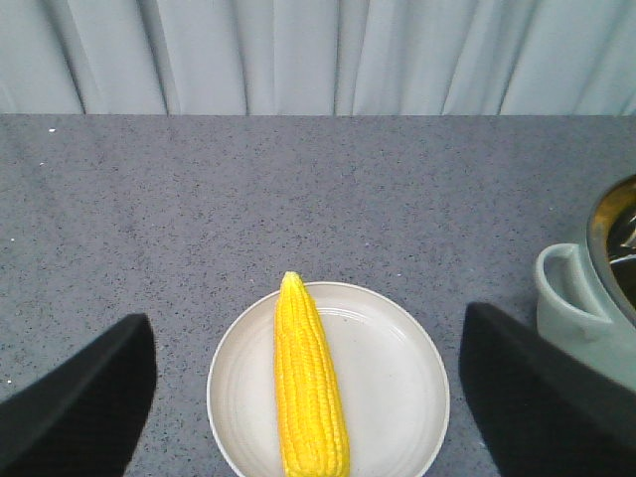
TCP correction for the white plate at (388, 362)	Right 0.075 metres, then down 0.207 metres.
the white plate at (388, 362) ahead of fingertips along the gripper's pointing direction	0.256 metres.
